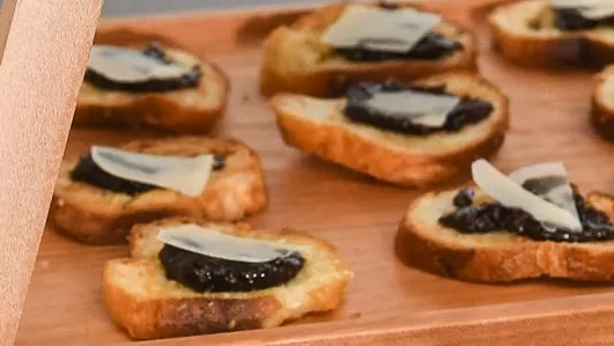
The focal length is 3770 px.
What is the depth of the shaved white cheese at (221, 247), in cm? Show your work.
Edges: (159, 230), (300, 257)
Physical size ~ 3.5 cm
Size in the image = sqrt((300 - 159)**2 + (257 - 230)**2) = 144 px
Distance from the camera = focal length * physical size / size in the image = 3770 * 3.5 / 144 = 91.6 cm
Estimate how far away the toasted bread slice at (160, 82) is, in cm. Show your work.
Edges: (83, 76), (228, 91)
Physical size ~ 4.1 cm
Size in the image = sqrt((228 - 83)**2 + (91 - 76)**2) = 146 px
Distance from the camera = focal length * physical size / size in the image = 3770 * 4.1 / 146 = 105.9 cm
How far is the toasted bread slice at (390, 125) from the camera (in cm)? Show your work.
Edges: (282, 138), (509, 119)
Physical size ~ 6.2 cm
Size in the image = sqrt((509 - 282)**2 + (138 - 119)**2) = 228 px
Distance from the camera = focal length * physical size / size in the image = 3770 * 6.2 / 228 = 102.5 cm
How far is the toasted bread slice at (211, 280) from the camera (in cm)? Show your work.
Edges: (103, 280), (348, 280)
Physical size ~ 5.9 cm
Size in the image = 348 - 103 = 245 px
Distance from the camera = focal length * physical size / size in the image = 3770 * 5.9 / 245 = 90.8 cm
